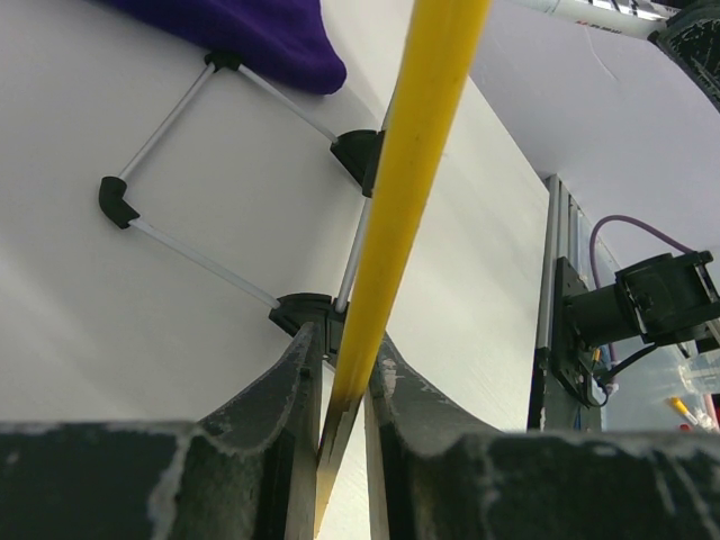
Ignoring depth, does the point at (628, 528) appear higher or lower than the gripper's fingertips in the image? lower
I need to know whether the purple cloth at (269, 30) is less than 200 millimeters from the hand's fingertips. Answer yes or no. no
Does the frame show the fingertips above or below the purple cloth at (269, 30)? below
